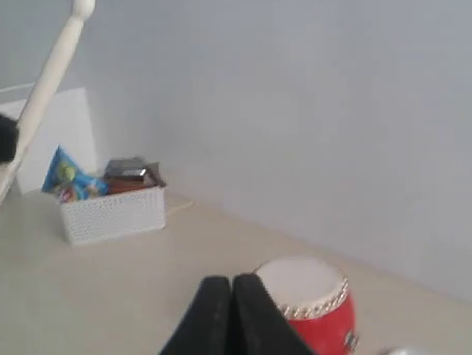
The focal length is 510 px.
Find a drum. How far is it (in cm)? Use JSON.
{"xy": [309, 290], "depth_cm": 60.9}
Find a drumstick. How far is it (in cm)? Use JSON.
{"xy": [55, 67], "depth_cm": 36.9}
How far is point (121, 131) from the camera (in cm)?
141.6
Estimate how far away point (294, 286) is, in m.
0.622
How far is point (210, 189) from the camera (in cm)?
115.5
